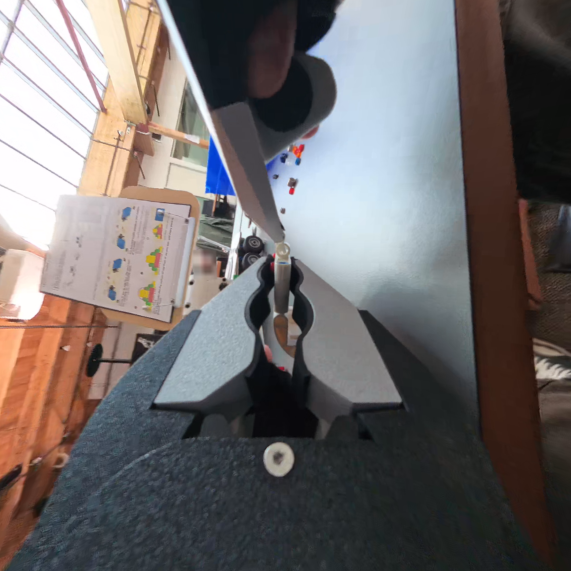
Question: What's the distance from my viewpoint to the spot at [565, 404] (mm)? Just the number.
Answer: 164

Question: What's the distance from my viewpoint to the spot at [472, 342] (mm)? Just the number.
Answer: 82

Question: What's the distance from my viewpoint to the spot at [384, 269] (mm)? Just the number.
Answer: 125

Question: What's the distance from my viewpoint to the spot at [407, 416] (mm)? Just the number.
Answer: 61

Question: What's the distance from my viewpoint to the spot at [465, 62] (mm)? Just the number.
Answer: 103

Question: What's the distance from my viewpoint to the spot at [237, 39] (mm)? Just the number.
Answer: 83

